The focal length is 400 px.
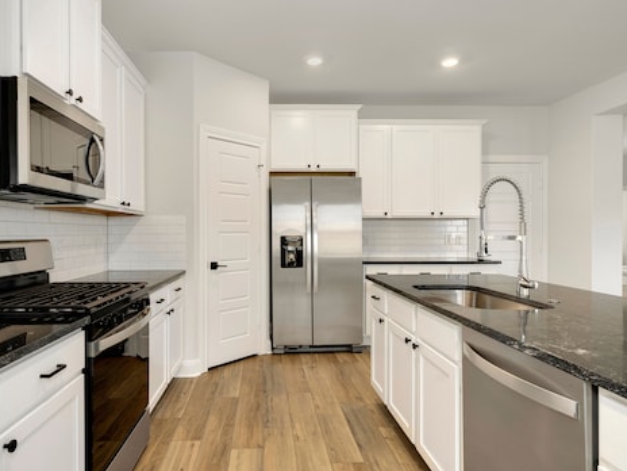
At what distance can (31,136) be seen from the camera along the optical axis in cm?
139

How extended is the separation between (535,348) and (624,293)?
924cm

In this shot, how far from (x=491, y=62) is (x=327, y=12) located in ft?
6.02

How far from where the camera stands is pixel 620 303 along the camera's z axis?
1.76 m

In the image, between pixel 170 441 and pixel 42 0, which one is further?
pixel 170 441

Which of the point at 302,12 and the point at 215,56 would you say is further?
the point at 215,56

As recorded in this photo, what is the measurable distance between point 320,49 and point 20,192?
275 centimetres

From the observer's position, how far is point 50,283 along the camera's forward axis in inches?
85.8

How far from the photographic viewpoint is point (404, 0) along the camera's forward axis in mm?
2782

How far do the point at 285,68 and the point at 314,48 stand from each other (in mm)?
470

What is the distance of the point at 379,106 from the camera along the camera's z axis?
4990 millimetres

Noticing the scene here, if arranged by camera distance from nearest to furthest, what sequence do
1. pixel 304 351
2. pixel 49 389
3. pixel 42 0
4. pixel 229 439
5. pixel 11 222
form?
pixel 49 389 < pixel 42 0 < pixel 11 222 < pixel 229 439 < pixel 304 351

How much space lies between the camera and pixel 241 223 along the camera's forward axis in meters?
3.69

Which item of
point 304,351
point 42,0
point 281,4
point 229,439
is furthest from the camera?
point 304,351

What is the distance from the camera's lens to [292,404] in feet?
9.20

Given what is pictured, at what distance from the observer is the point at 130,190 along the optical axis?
2.86m

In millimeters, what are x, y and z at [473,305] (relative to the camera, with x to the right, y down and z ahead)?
(890, 392, 2341)

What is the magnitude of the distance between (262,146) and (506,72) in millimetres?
2510

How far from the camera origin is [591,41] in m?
3.53

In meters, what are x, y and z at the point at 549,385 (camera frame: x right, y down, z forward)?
(0.60, 0.38, 1.09)

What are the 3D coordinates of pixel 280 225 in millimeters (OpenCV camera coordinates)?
(-343, -101, 3907)

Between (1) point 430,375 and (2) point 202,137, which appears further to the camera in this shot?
(2) point 202,137

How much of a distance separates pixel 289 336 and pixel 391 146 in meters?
2.39
